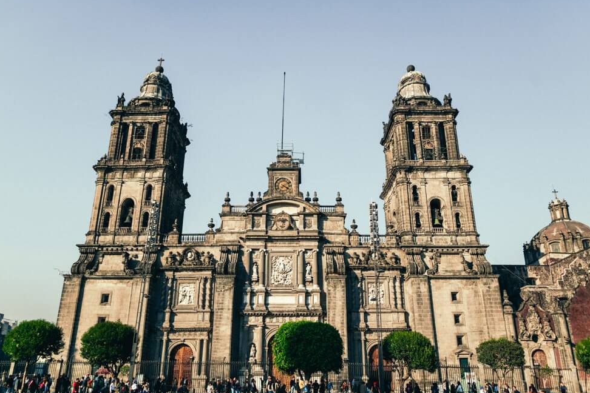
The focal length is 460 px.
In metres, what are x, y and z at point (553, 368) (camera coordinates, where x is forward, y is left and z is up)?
(35.20, -19.94, -13.26)

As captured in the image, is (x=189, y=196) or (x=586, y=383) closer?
(x=586, y=383)

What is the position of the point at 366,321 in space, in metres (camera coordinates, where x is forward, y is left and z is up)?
(37.81, -5.94, -10.36)

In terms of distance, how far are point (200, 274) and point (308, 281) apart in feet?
30.3

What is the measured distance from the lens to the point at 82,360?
36035mm

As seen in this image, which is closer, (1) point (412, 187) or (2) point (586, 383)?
(2) point (586, 383)

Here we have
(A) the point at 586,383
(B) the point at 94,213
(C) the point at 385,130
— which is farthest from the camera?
(C) the point at 385,130

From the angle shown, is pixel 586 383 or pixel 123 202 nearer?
pixel 586 383

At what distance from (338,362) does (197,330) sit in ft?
44.8

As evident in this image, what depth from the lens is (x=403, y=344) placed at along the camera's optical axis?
102 feet

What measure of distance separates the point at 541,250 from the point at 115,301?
4991 centimetres

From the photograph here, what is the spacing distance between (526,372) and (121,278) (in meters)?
33.7

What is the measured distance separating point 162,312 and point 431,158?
28.7m

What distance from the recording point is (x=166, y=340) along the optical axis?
37.2 meters

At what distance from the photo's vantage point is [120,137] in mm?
45544

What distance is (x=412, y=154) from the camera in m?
45.6

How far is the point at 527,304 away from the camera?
37.8 m

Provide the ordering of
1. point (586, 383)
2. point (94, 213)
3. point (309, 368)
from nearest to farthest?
point (309, 368), point (586, 383), point (94, 213)

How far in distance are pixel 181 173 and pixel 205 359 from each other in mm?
21846

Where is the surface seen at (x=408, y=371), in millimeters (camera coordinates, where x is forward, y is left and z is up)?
(31511, -7842, -12072)

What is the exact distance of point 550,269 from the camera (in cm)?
4463

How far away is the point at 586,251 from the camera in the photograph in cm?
4177

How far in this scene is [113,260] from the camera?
1575 inches
